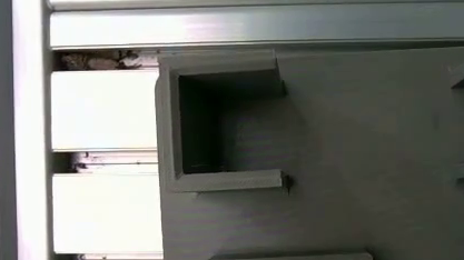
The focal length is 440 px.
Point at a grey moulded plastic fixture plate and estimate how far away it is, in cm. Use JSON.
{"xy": [198, 86], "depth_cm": 13.6}
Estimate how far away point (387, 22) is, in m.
0.164
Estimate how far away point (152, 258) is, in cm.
17.3
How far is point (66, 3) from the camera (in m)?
0.169
